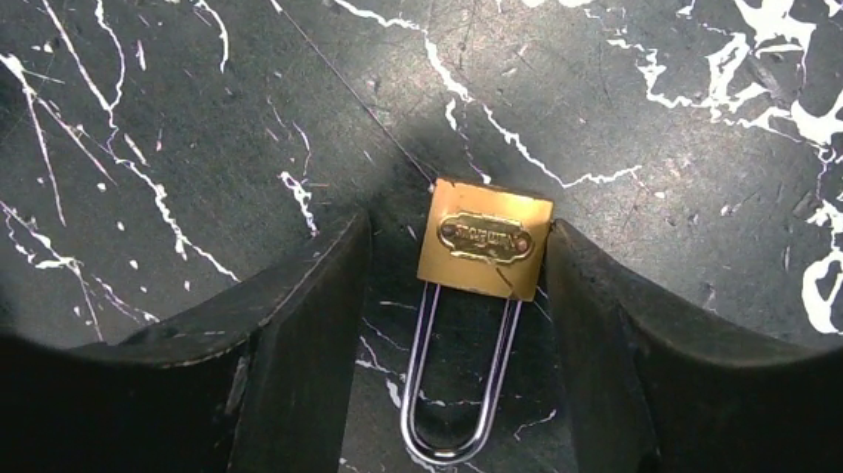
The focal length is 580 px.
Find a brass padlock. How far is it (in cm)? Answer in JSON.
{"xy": [484, 235], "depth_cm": 14.1}
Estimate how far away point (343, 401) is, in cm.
11.8
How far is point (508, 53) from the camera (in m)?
0.149
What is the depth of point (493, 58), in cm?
14.9
